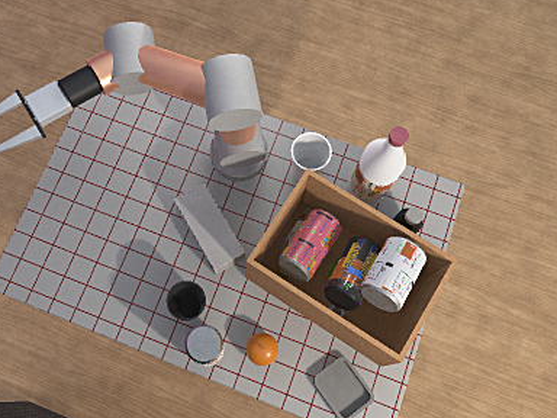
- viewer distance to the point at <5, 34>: 2.19 m.
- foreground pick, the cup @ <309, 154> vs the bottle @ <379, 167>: The bottle.
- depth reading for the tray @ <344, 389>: 1.29 m.
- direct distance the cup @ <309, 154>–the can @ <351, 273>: 0.29 m.
